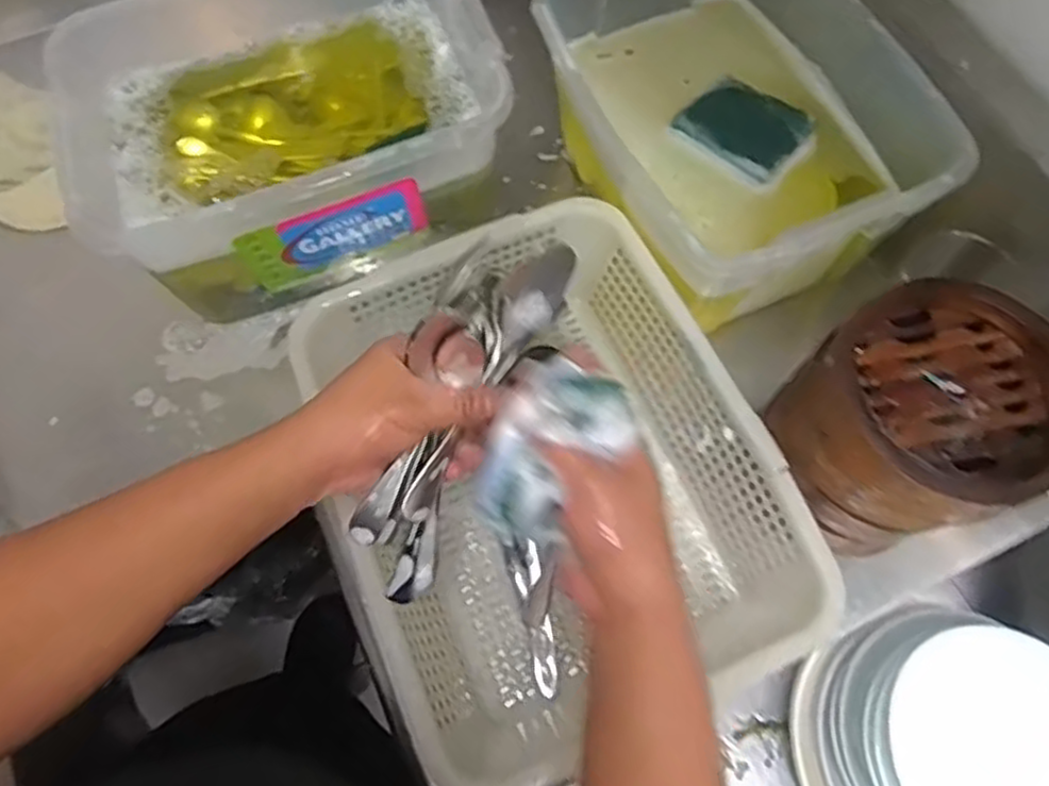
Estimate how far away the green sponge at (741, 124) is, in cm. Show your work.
Endpoints: (698, 96), (796, 154)
Actual size ≈ 9.8 cm
Apparent size = √((796 − 698)² + (154 − 96)²) = 114 px
Focal length ≈ 760 px
Depth = focal length × actual size / apparent size = 760 × 9.8 / 114 = 65.3 cm
